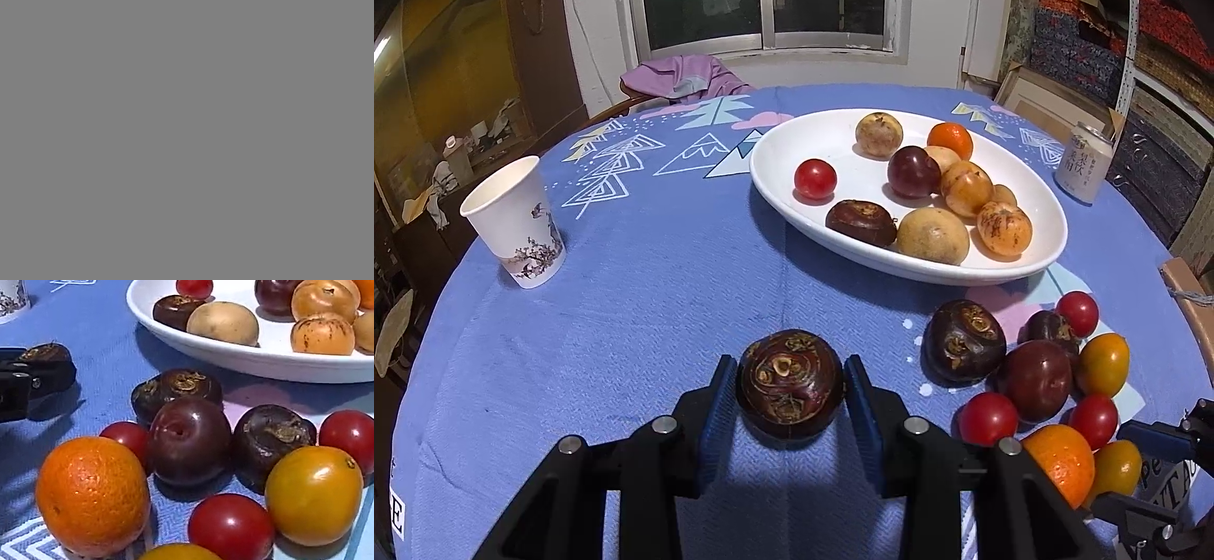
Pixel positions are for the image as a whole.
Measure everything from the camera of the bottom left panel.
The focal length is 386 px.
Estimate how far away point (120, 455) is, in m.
0.139
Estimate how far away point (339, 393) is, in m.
0.213
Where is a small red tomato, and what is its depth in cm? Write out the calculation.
Location: (231, 532)
Edge pixels: (197, 504), (270, 553)
Size in the image = √((270 - 197)² + (553 - 504)²) = 88 px
True size ≈ 3.1 cm
Distance from the camera = focal length × true size / size in the image = 386 × 3.1 / 88 = 13.6 cm
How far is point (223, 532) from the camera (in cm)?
13.0
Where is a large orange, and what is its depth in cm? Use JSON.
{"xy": [93, 495], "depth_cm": 12.9}
